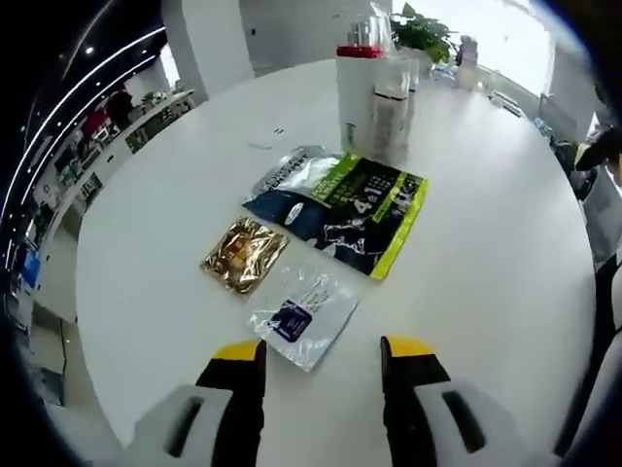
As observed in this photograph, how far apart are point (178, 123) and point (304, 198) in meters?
0.644

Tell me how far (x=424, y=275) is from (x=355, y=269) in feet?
0.175

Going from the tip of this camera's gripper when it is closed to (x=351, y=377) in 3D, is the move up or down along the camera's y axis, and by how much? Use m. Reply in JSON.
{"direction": "down", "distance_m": 0.032}

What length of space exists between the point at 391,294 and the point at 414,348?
5.6 cm

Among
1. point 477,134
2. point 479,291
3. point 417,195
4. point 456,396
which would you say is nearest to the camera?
point 456,396

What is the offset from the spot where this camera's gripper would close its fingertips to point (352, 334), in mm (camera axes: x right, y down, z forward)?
(23, 7, 1)

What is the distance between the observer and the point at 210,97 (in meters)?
1.607

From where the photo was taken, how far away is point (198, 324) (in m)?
0.137

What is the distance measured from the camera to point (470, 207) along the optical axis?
0.551 ft

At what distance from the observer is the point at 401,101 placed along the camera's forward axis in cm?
14.0

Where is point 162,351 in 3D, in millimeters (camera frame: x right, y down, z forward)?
(-140, 93, 124)

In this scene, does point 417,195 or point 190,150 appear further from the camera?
point 190,150

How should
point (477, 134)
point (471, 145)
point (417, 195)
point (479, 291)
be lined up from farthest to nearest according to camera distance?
point (477, 134), point (471, 145), point (417, 195), point (479, 291)

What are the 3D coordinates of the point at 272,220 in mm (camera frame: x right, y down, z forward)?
(-43, -23, 178)

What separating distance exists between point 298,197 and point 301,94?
0.365 metres

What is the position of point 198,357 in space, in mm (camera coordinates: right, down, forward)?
(-95, 86, 122)

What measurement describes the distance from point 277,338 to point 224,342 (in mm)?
43

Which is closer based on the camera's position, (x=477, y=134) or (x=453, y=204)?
(x=453, y=204)

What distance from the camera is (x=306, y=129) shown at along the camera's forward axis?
0.877 ft

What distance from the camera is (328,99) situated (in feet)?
1.127

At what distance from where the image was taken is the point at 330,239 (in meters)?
0.160

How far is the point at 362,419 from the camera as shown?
0.307 feet

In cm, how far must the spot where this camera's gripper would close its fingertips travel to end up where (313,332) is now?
0.8

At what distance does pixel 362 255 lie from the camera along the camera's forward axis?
150mm

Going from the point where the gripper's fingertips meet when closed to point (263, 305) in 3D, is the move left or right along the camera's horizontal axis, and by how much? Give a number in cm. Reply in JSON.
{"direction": "left", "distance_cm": 3.9}

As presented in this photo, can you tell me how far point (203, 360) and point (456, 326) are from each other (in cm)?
18.9
